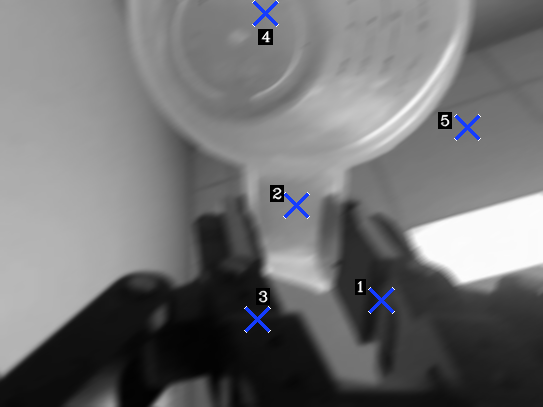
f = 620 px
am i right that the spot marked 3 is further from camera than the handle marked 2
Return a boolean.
false
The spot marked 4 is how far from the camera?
19.2 cm
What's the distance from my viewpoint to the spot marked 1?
13.1 cm
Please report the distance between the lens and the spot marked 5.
337.4 cm
